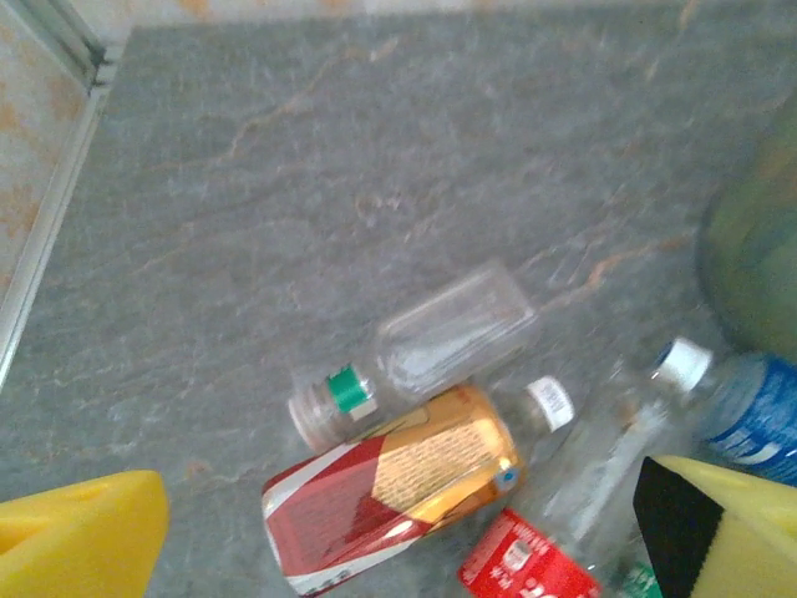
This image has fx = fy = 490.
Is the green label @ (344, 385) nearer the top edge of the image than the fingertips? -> yes
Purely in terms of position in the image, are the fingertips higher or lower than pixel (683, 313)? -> lower
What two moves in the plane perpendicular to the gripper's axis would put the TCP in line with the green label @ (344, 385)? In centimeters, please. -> left: 3.3 centimeters and down: 10.5 centimeters
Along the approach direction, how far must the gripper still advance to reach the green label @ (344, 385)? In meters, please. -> approx. 0.176 meters
